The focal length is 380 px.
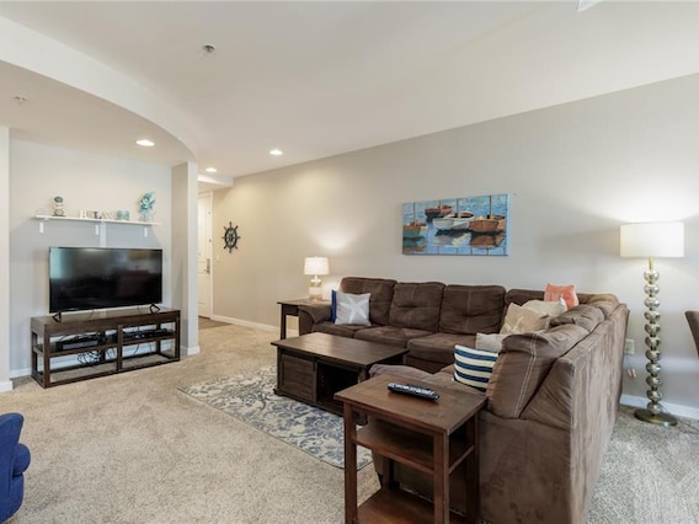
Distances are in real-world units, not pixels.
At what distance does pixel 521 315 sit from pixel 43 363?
4.33m

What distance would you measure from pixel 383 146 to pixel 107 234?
3.46m

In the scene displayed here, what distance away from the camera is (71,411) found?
2.88 m

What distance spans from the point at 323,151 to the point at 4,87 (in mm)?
3230

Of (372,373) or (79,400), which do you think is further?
(79,400)

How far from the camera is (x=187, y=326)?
14.9ft

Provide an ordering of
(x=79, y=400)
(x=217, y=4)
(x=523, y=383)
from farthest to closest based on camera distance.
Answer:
(x=79, y=400) → (x=217, y=4) → (x=523, y=383)

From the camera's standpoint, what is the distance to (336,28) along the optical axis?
230 cm

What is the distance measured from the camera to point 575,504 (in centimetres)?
153

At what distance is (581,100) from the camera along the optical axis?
3374 mm

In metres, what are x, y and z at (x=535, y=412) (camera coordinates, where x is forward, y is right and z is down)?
(1.57, 0.75, 0.61)

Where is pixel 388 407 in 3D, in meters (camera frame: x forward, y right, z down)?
(1.53, 0.15, 0.59)

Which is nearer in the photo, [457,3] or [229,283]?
[457,3]

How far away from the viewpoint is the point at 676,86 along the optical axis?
3036 mm

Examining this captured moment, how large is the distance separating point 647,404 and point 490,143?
8.64 ft

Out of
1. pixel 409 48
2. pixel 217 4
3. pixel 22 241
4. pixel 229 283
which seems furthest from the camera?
pixel 229 283

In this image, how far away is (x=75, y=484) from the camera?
1.99 metres

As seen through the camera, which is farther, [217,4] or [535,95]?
[535,95]

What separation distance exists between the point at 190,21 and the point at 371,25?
3.54 ft

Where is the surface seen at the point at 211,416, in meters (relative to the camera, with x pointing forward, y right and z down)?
(2.84, -1.06, 1.18)

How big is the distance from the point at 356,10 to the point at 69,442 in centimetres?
322

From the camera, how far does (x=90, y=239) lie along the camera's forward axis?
419cm

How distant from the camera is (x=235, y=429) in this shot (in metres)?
2.63
